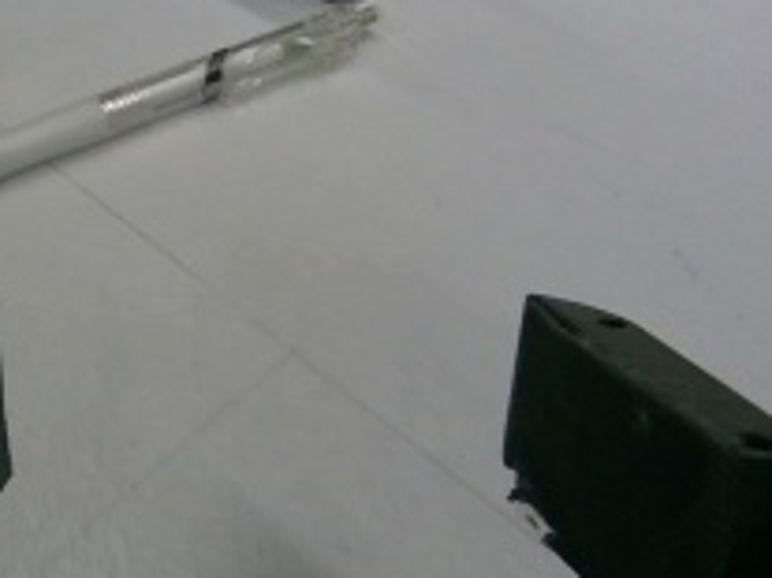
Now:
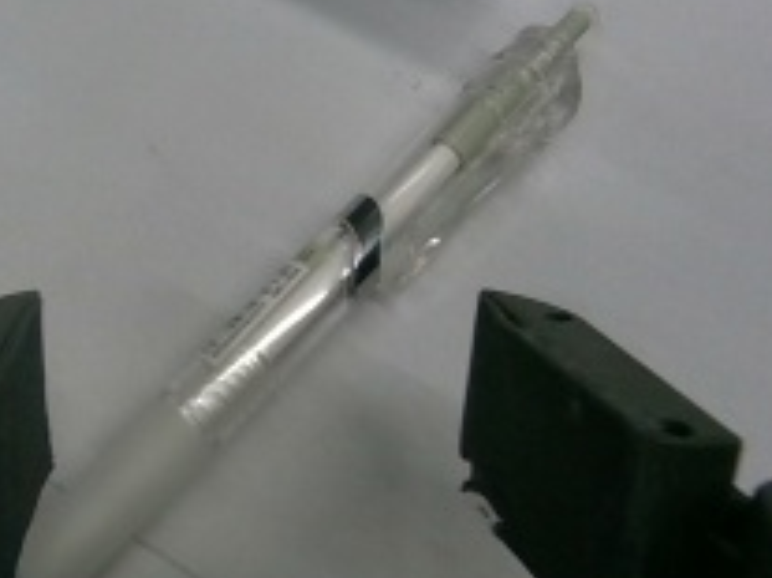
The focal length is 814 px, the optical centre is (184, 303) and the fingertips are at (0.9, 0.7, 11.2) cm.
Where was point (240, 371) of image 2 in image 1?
[133, 99]
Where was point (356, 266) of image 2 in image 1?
[206, 75]
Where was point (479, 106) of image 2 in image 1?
[301, 28]
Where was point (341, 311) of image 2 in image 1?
[196, 99]
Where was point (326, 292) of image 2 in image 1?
[187, 79]
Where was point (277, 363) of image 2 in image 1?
[156, 107]
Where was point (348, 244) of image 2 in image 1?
[205, 62]
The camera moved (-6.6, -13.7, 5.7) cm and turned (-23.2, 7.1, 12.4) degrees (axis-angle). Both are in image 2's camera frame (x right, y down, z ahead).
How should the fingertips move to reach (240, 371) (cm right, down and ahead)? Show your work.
Match in image 1: (133, 99)
Lens distortion: small
With the camera's turn undone = (133, 99) rotated by (23.2, -7.1, -12.4) degrees = (-88, -289)
Disparity in y = -289 - 371 = -660 px
Pixels from centre = -289 - 303 = -592 px
Depth = (focal length · move down - pixels from centre · move ahead) / disparity = (814 · (-13.7) - (-592) · 5.7) / (-660) = (-11151.8 - (-3374.4)) / (-660) = -7777.4 / (-660) = 11.8 cm
Right of the camera = (x - centre x) · depth / focal length = (240 - 184) · 11.8 / 814 = 0.8 cm
Down from the camera = (y - centre y) · depth / focal length = (371 - 303) · 11.8 / 814 = 1.0 cm
Offset = (right, down, depth) - fingertips = (0.8, 1.0, 11.8) - (0.9, 0.7, 11.2) = (-0.1, 0.3, 0.6) cm
Between the fingers? maybe
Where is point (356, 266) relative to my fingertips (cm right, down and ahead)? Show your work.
Match in image 1: (206, 75)
Lens distortion: small
With the camera's turn undone = (206, 75) rotated by (23.2, -7.1, -12.4) degrees = (-7, -341)
Disparity in y = -341 - 266 = -607 px
Pixels from centre = -341 - 303 = -644 px
Depth = (focal length · move down - pixels from centre · move ahead) / disparity = (814 · (-13.7) - (-644) · 5.7) / (-607) = (-11151.8 - (-3670.8)) / (-607) = -7481 / (-607) = 12.3 cm
Right of the camera = (x - centre x) · depth / focal length = (356 - 184) · 12.3 / 814 = 2.6 cm
Down from the camera = (y - centre y) · depth / focal length = (266 - 303) · 12.3 / 814 = -0.6 cm
Offset = (right, down, depth) - fingertips = (2.6, -0.6, 12.3) - (0.9, 0.7, 11.2) = (1.7, -1.3, 1.1) cm
Between the fingers? maybe
